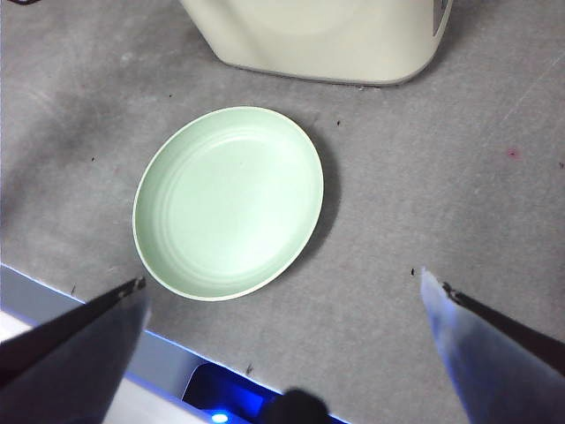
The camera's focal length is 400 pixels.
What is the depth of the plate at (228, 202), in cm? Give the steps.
Real size ≈ 19.6 cm
Opposite edges: (165, 286), (289, 120)
Size in pixels = √((289 − 165)² + (286 − 120)²) = 207 px
Distance = focal length × real size / size in pixels = 400 × 19.6 / 207 = 37.9 cm
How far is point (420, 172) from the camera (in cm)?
35.8
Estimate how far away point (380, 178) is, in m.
0.368
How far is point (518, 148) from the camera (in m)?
0.340
